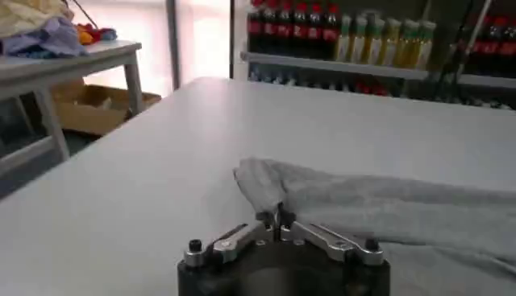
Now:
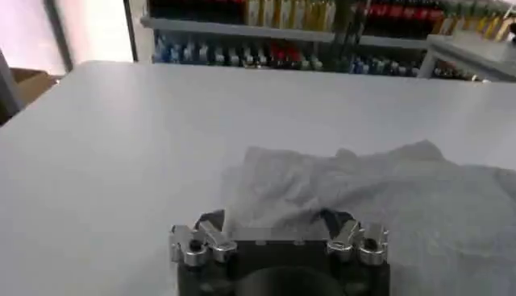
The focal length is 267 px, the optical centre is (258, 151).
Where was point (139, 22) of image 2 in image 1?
[238, 56]
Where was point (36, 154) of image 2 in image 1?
[159, 132]
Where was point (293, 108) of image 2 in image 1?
[376, 124]
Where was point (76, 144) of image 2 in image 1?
[186, 129]
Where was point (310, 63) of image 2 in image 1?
hidden
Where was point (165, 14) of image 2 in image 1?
[261, 49]
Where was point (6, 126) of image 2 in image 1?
[142, 112]
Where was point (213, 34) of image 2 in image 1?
[301, 69]
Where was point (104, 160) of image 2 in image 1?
[206, 142]
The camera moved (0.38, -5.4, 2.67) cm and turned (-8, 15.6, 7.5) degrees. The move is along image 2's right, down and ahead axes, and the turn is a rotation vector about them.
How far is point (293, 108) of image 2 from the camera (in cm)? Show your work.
In image 1: (376, 124)
Lens distortion: small
With the camera's turn undone = (376, 124) rotated by (8, -15.6, -7.5) degrees = (292, 79)
Parallax in y = 79 − 108 = -29 px
Pixels from centre = 79 − 151 = -72 px
Depth = (focal length × move down − pixels from centre × move ahead) / parallax = (267 × (-5.4) − (-72) × 2.67) / (-29) = (-1441.8 − (-192.24)) / (-29) = -1249.56 / (-29) = 43.1 cm
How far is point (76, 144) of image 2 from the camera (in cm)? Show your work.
In image 1: (186, 129)
Lens distortion: small
With the camera's turn undone = (186, 129) rotated by (8, -15.6, -7.5) degrees = (92, 102)
Parallax in y = 102 − 144 = -42 px
Pixels from centre = 102 − 151 = -49 px
Depth = (focal length × move down − pixels from centre × move ahead) / parallax = (267 × (-5.4) − (-49) × 2.67) / (-42) = (-1441.8 − (-130.83)) / (-42) = -1310.97 / (-42) = 31.2 cm
